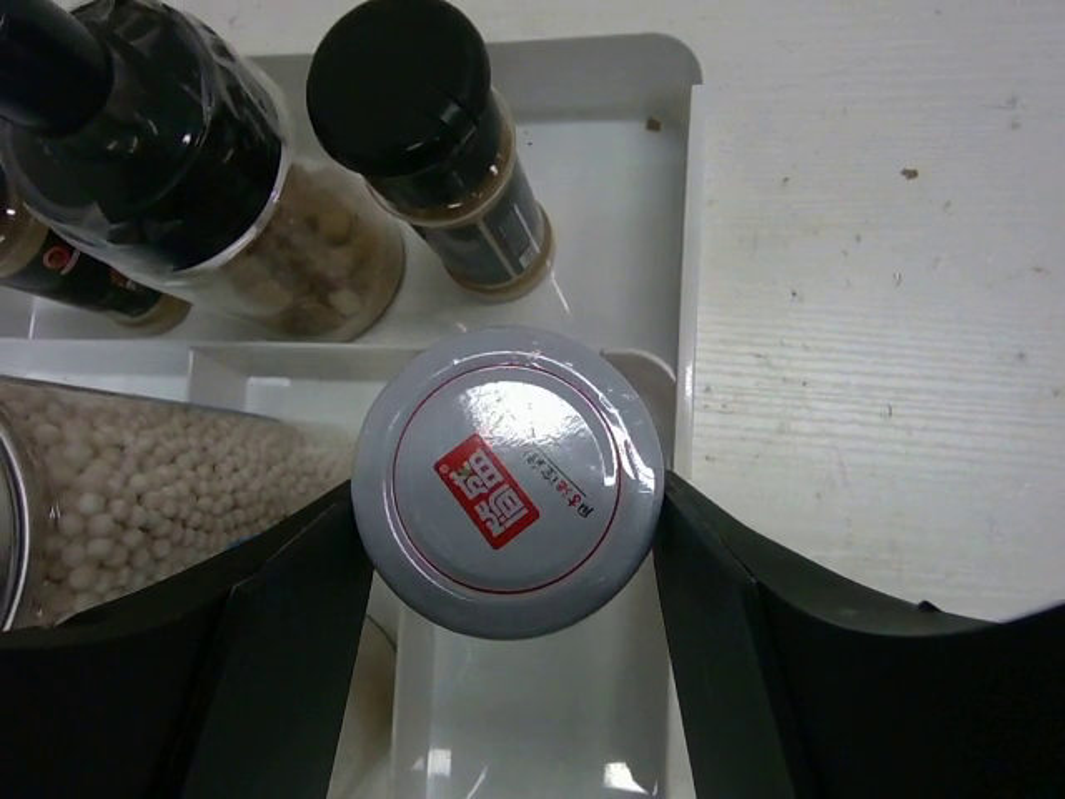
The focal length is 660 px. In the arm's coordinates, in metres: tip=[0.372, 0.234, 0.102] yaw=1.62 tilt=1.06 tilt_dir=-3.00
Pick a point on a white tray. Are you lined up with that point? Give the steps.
White tray: pixel (666, 67)
Where the gripper would land if lowered vertically: (513, 490)
Offset right in the image ≈ 0.043 m
Offset up in the image ≈ 0.134 m
Image right, in the arm's axes = (cos(yaw), sin(yaw)) = (cos(1.62), sin(1.62)) = (-0.049, 0.999)
Image up, in the arm's axes = (-sin(yaw), cos(yaw)) = (-0.999, -0.049)
Move = offset right × image right + offset up × image up = 0.043 × (-0.049, 0.999) + 0.134 × (-0.999, -0.049) = (-0.136, 0.036) m
Goal = tip + move = (0.372, 0.234) + (-0.136, 0.036) = (0.236, 0.270) m
Length of the move = √((-0.136)² + 0.036²) = 0.141 m
Lined up (within 0.02 m)? 0.141 ≥ 0.02, so no
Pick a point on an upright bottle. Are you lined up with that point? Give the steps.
Upright bottle: pixel (501, 440)
Where the gripper would land if lowered vertically: (513, 490)
Offset right in the image ≈ 0.004 m
Offset up in the image ≈ 0.008 m
Image right, in the arm's axes = (cos(yaw), sin(yaw)) = (cos(1.62), sin(1.62)) = (-0.049, 0.999)
Image up, in the arm's axes = (-sin(yaw), cos(yaw)) = (-0.999, -0.049)
Move = offset right × image right + offset up × image up = 0.004 × (-0.049, 0.999) + 0.008 × (-0.999, -0.049) = (-0.008, 0.004) m
Goal = tip + move = (0.372, 0.234) + (-0.008, 0.004) = (0.364, 0.238) m
Length of the move = √((-0.008)² + 0.004²) = 0.009 m
Lined up (within 0.02 m)? 0.009 < 0.02, so yes
